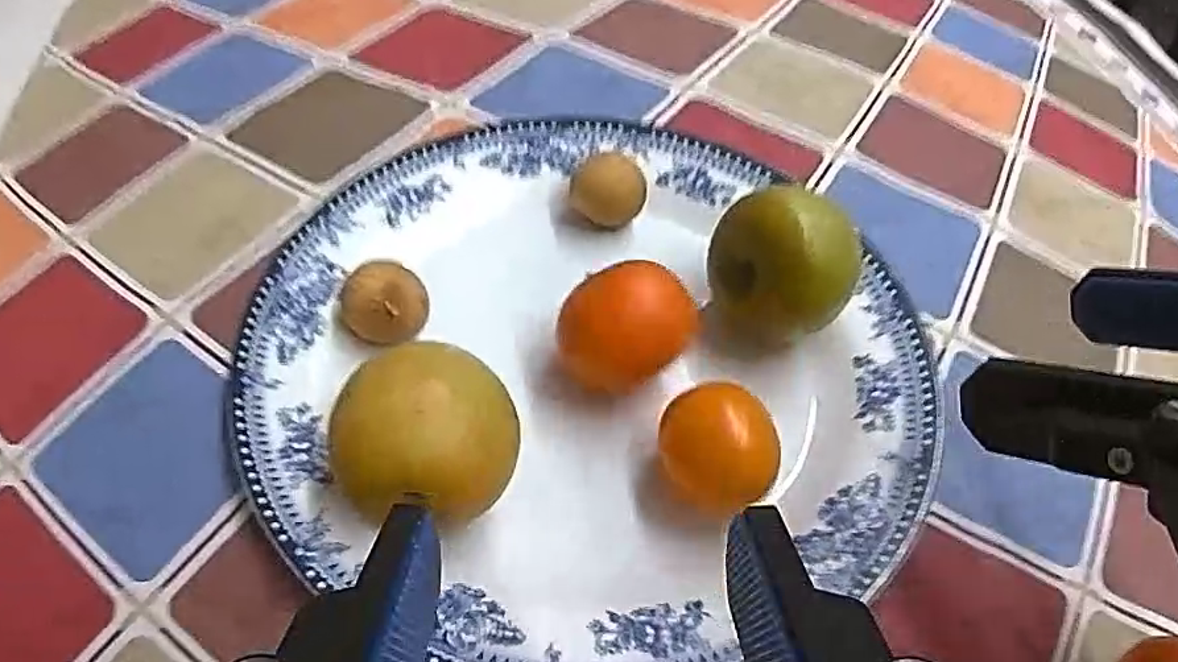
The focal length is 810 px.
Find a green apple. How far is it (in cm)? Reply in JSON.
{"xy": [786, 249], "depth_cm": 23.5}
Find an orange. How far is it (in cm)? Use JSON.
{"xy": [720, 451], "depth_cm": 20.2}
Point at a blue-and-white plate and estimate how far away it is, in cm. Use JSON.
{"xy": [589, 588], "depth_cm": 20.2}
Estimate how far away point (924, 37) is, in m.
0.43
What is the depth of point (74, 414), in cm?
22.8
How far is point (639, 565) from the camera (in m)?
0.21
